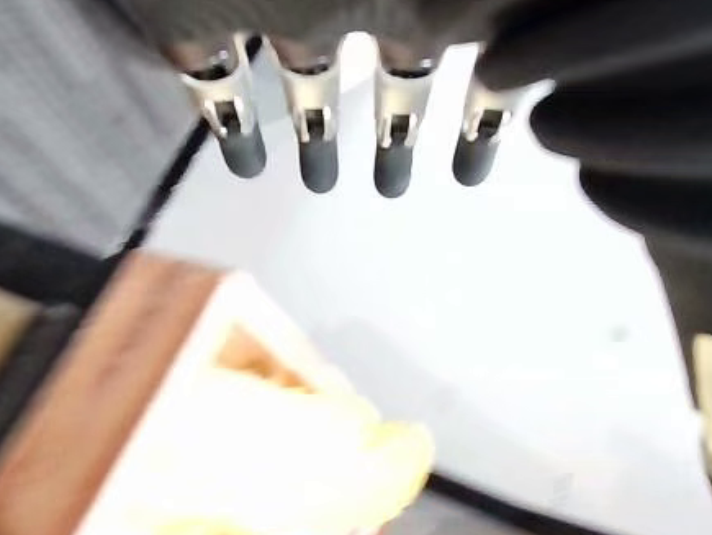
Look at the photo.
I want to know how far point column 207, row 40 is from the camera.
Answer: Maybe 86 mm.
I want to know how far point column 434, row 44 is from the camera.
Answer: Maybe 74 mm.
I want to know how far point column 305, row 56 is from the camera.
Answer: Maybe 91 mm.
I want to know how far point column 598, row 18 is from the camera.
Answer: Maybe 53 mm.
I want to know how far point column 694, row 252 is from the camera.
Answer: Maybe 72 mm.
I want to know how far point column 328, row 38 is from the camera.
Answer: Maybe 81 mm.
